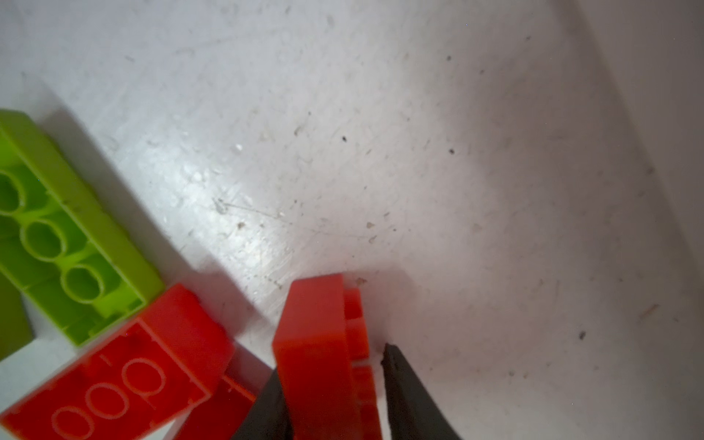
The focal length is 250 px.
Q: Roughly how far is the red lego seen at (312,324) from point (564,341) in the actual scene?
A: about 10.5 cm
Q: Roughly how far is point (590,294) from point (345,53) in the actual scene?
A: about 12.1 cm
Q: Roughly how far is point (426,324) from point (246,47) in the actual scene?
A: about 10.9 cm
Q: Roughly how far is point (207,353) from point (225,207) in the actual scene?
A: about 4.6 cm
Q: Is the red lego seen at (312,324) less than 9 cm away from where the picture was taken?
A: yes
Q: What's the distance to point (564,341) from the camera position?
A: about 10.4 cm
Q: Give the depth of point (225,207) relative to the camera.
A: about 8.3 cm
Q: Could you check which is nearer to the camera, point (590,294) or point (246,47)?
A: point (246,47)
